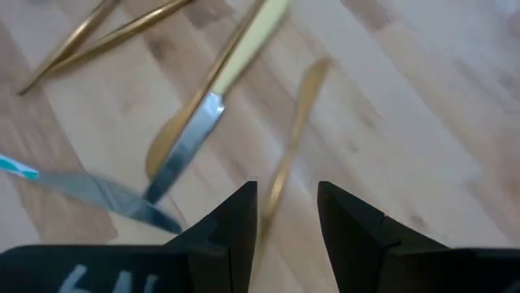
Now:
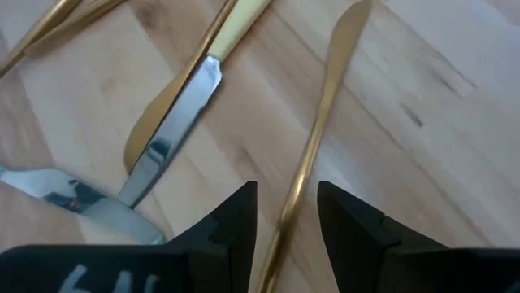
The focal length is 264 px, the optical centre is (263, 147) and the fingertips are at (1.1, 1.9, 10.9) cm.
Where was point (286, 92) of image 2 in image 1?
[267, 122]
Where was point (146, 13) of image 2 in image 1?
[156, 46]
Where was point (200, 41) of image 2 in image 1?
[204, 77]
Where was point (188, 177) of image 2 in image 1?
[196, 183]
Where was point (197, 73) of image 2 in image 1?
[203, 104]
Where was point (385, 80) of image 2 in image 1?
[335, 118]
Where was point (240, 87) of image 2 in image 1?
[234, 116]
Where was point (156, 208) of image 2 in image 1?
[172, 206]
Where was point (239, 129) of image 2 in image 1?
[233, 148]
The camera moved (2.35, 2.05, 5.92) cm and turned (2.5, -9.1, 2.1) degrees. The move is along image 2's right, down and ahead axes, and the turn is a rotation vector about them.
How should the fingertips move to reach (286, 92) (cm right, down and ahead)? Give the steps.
Same point in image 1: (267, 122)
Lens distortion: small
Without the rotation = (267, 122) rotated by (-2.5, 9.1, -2.1) degrees = (309, 132)
Shift in y = 132 - 92 = 40 px
Pixels from centre = 132 - 147 = -15 px
Depth = (focal length * move down - pixels from centre * move ahead) / shift = (264 * 2.05 - (-15) * 5.92) / 40 = (541.2 - (-88.8)) / 40 = 630 / 40 = 15.8 cm
Right of the camera = (x - centre x) * depth / focal length = (286 - 263) * 15.8 / 264 = 1.4 cm
Down from the camera = (y - centre y) * depth / focal length = (92 - 147) * 15.8 / 264 = -3.3 cm
From the fingertips = (right, down, depth) - fingertips = (1.4, -3.3, 15.8) - (1.1, 1.9, 10.9) = (0.3, -5.2, 4.9) cm
Between the fingers? no
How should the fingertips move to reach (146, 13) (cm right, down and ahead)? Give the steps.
Same point in image 1: (156, 46)
Lens distortion: small
Without the rotation = (156, 46) rotated by (-2.5, 9.1, -2.1) degrees = (200, 67)
Shift in x = 200 - 146 = 54 px
Pixels from centre = 200 - 263 = -63 px
Depth = (focal length * move right - pixels from centre * move ahead) / shift = (264 * 2.35 - (-63) * 5.92) / 54 = (620.4 - (-372.96)) / 54 = 993.36 / 54 = 18.4 cm
Right of the camera ~ -8.3 cm
Down from the camera ~ -9.5 cm
From the fingertips = (right, down, depth) - fingertips = (-8.3, -9.5, 18.4) - (1.1, 1.9, 10.9) = (-9.4, -11.4, 7.5) cm
Between the fingers? no
